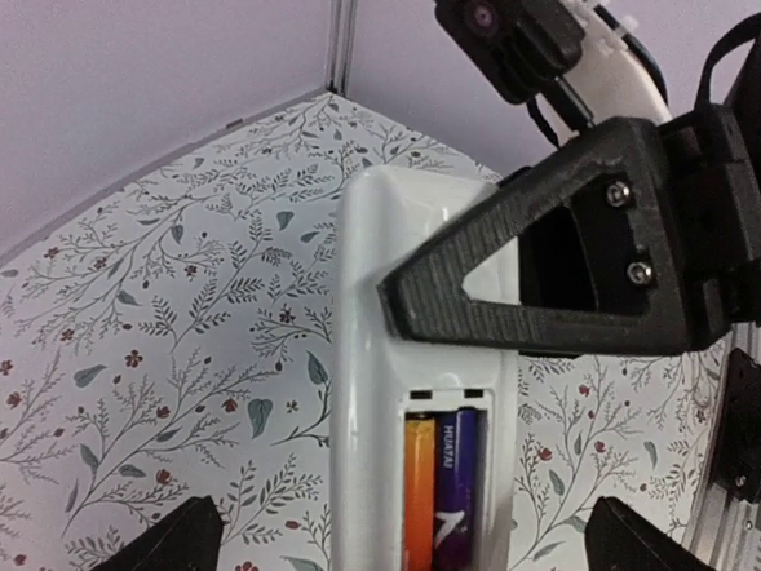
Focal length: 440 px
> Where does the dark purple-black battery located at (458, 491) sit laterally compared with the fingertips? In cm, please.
right: 1.3 cm
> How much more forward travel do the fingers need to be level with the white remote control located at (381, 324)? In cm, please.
2.4 cm
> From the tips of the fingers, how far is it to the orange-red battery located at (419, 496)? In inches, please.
0.4 in
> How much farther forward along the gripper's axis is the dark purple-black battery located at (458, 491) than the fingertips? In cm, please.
0.7 cm
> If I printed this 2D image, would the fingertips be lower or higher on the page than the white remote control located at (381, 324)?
lower
